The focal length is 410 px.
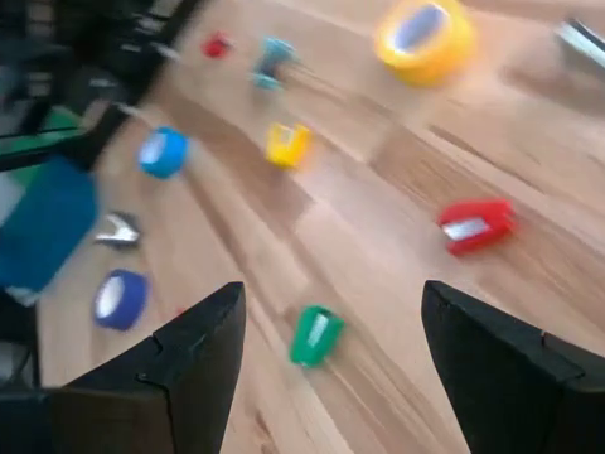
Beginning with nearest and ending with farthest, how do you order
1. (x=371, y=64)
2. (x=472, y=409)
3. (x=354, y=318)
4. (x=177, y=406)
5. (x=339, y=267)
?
(x=177, y=406) → (x=472, y=409) → (x=354, y=318) → (x=339, y=267) → (x=371, y=64)

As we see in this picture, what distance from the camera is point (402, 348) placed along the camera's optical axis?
0.771ft

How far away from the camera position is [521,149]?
0.232 m

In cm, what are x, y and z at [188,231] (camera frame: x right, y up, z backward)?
(-11.8, -0.4, -42.1)

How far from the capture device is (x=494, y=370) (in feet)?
0.243

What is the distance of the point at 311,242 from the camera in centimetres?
30.8

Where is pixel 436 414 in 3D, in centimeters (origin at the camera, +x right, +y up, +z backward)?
(7.0, -9.7, -21.1)

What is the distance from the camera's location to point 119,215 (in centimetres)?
50.0

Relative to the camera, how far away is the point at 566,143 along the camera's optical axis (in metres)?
0.218

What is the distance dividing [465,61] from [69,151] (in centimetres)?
61.1

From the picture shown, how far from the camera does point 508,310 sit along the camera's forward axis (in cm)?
20.7

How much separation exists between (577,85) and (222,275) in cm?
28.9

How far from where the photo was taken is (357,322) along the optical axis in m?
0.260

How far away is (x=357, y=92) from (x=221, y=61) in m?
0.253

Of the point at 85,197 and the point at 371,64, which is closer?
the point at 371,64

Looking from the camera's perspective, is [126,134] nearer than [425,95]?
No

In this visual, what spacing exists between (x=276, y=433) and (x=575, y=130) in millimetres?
254

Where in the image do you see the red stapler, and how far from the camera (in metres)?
(474,223), 0.218 metres
